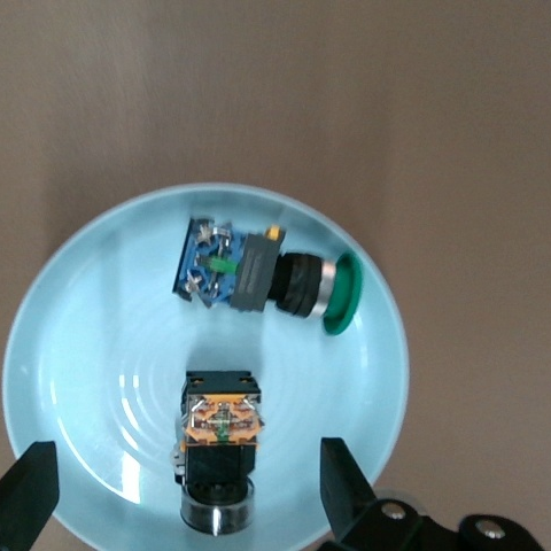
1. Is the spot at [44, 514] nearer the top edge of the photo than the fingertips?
No
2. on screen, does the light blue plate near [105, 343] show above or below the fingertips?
Above
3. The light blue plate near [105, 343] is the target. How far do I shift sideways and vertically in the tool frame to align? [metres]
Left: 0.044 m / up: 0.028 m
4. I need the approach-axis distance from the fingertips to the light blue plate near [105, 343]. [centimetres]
Roughly 4.9 cm
